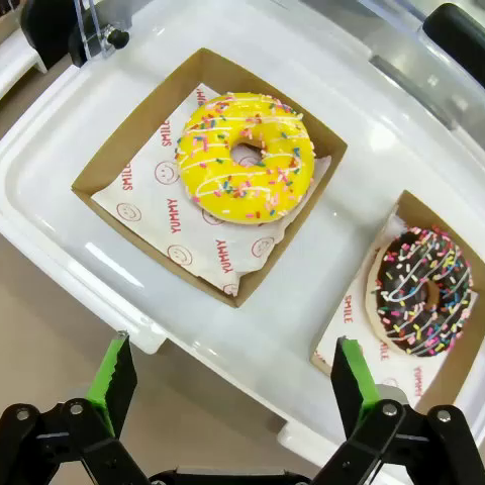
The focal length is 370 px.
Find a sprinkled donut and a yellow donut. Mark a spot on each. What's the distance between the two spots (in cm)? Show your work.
Sprinkled donut: pixel (418, 290), depth ≈ 22.4 cm
Yellow donut: pixel (257, 194), depth ≈ 22.5 cm
Offset in the image plane ≈ 12.9 cm
Depth offset = 22.5 - 22.4 = 0.1 cm
Straight-line distance = sqrt(offset in the image plane^2 + depth offset^2) = sqrt(12.9^2 + 0.1^2) = 12.9 cm
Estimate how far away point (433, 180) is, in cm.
28.4
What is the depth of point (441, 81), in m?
0.271
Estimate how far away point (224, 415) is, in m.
0.240
